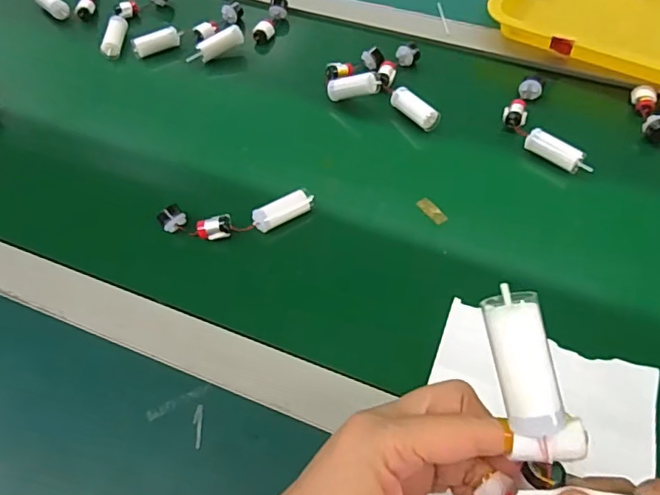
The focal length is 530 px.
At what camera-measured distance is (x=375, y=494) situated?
8.19 inches

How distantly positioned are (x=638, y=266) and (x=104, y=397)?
48.8 centimetres

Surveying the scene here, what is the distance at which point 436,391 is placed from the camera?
0.821ft

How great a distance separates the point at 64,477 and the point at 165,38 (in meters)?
0.46

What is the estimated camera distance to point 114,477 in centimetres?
34.5

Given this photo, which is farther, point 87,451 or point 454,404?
point 87,451

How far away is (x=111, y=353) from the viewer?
38.3cm

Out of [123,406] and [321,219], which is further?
[321,219]

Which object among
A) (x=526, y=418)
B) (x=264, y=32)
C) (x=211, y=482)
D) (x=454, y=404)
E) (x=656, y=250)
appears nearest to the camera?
(x=526, y=418)

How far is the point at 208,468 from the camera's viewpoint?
1.159 ft

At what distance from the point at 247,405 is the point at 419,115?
312 mm

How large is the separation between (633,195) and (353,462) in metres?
0.43

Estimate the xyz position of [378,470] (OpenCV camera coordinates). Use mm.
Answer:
(18, 87, 210)

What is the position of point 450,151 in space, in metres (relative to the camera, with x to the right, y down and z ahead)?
(0.116, -0.094, 0.519)

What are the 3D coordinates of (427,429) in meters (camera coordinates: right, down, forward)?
(0.038, 0.073, 0.217)

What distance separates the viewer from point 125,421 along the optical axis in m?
0.36

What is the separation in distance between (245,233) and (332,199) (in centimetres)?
8.7

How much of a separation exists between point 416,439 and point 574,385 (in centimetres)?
21.4

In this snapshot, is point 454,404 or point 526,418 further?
point 454,404

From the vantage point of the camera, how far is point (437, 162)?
1.687 feet

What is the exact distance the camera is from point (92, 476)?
34.6cm

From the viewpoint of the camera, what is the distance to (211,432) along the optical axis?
0.36 metres

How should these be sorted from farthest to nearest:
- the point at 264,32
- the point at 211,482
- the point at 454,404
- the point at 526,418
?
the point at 264,32, the point at 211,482, the point at 454,404, the point at 526,418
